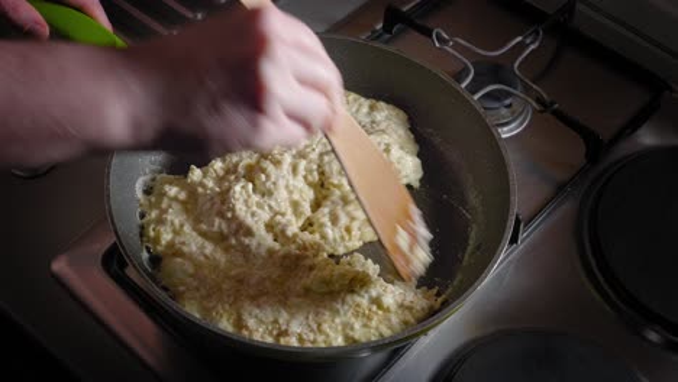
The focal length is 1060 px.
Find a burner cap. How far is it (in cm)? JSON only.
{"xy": [499, 99], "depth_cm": 76.7}
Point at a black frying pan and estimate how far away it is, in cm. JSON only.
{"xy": [441, 196], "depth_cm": 74.7}
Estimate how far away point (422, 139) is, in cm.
77.2
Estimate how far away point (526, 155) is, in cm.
76.0
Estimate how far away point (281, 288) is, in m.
0.666
